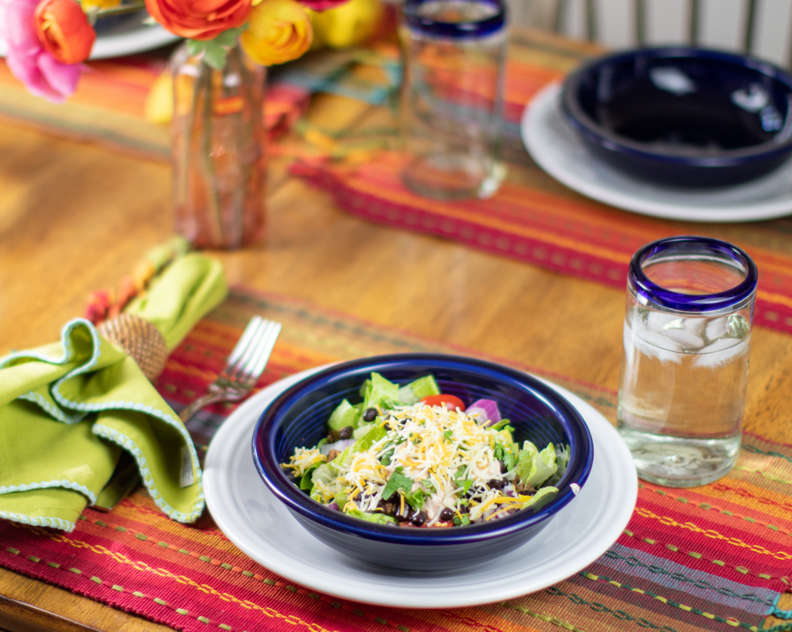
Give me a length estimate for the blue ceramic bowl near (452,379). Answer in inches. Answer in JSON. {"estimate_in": 8}
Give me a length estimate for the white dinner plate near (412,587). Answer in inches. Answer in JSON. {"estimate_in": 9}
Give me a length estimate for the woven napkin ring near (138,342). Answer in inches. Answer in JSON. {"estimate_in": 2}
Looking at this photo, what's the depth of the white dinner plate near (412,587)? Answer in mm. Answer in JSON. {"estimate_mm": 763}
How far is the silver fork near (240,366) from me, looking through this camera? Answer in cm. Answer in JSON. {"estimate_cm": 97}
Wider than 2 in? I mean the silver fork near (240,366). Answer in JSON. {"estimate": false}
